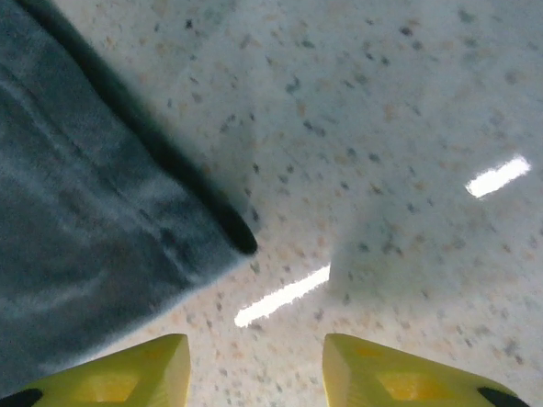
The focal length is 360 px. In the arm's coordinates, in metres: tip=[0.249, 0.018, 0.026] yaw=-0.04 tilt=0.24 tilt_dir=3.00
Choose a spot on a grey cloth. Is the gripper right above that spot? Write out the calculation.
Grey cloth: pixel (80, 241)
Going straight down, the gripper lands at: (269, 306)
Error right in the image ~ -0.061 m
Error up in the image ~ 0.018 m
Image right, in the arm's axes = (cos(yaw), sin(yaw)) = (cos(-0.04), sin(-0.04)) = (0.999, -0.040)
Image up, in the arm's axes = (-sin(yaw), cos(yaw)) = (0.040, 0.999)
Move = error right * image right + error up * image up = -0.061 * (0.999, -0.040) + 0.018 * (0.040, 0.999) = (-0.060, 0.020) m
New position = tip + move = (0.249, 0.018) + (-0.060, 0.020) = (0.189, 0.038) m
Length of the move = sqrt((-0.060)**2 + 0.020**2) = 0.063 m
Lined up (within 0.02 m)? 0.063 >= 0.02, so no
